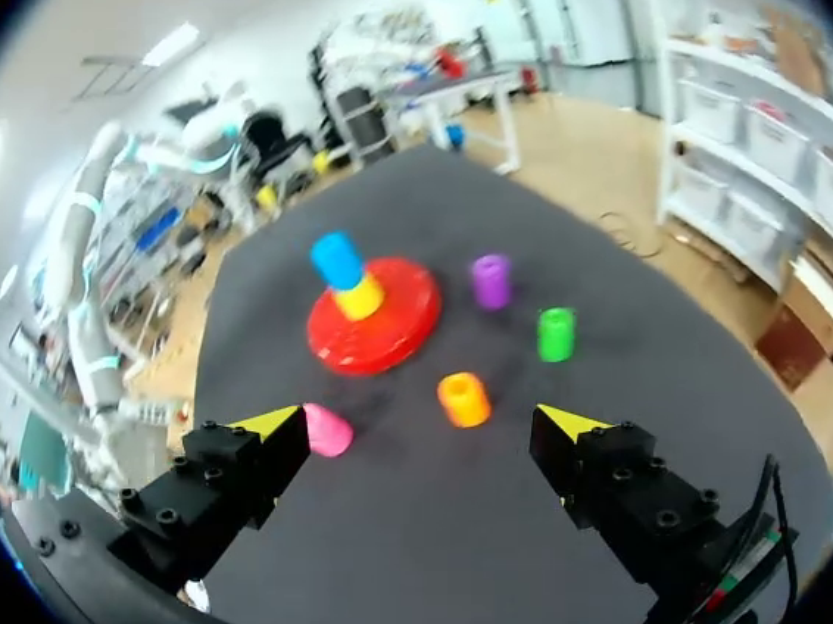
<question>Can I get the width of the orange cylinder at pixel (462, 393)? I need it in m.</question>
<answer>about 0.038 m</answer>
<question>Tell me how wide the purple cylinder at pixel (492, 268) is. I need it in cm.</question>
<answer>about 4.1 cm</answer>
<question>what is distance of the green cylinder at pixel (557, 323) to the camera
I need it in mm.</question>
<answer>about 256 mm</answer>
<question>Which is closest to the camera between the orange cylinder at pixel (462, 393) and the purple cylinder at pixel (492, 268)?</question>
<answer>the orange cylinder</answer>
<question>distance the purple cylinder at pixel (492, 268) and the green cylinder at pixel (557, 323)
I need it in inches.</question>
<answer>about 3.8 in</answer>
